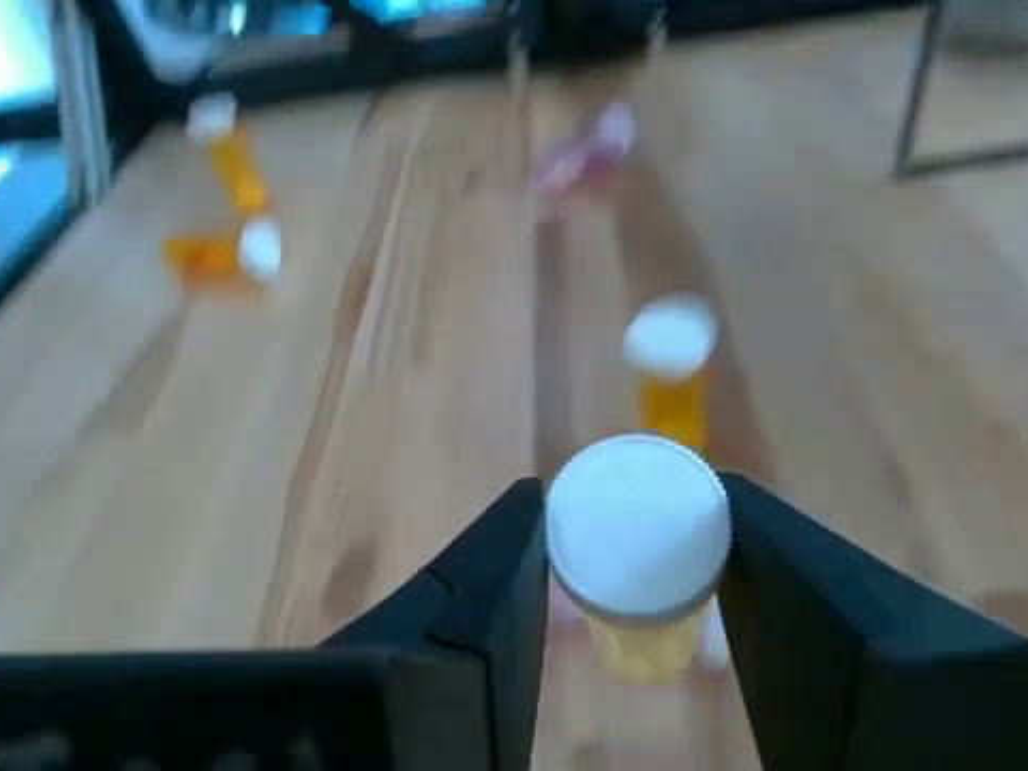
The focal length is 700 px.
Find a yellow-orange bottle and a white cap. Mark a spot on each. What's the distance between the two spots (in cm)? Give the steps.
Yellow-orange bottle: at (671, 333), depth ≈ 21.6 cm
White cap: at (637, 512), depth ≈ 9.2 cm
Offset across the image ≈ 4.0 cm
Depth offset = 21.6 - 9.2 = 12.4 cm
Total distance = sqrt(offset across the image^2 + depth offset^2) = sqrt(4.0^2 + 12.4^2) = 13.0 cm
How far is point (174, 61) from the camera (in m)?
0.58
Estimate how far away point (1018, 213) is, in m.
0.33
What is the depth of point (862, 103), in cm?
42.9
